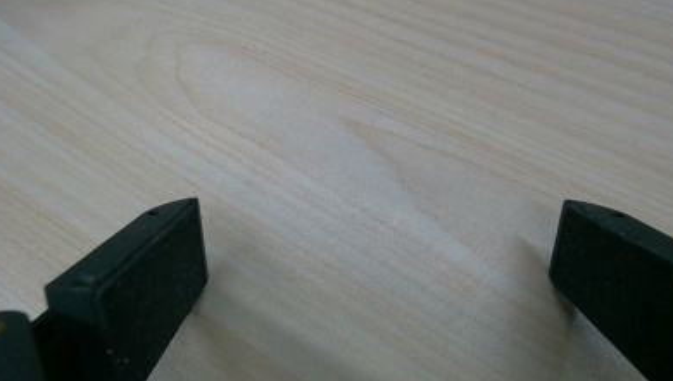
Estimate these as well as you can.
More than 0.3 m between the camera and the table near (x=342, y=114)? (Y/N)
Answer:
N
Of the spot at pixel (x=361, y=323) and the spot at pixel (x=351, y=95), which is a longer way from the camera?
Answer:
the spot at pixel (x=351, y=95)
Say the depth of the spot at pixel (x=416, y=131).
Answer:
about 0.120 m
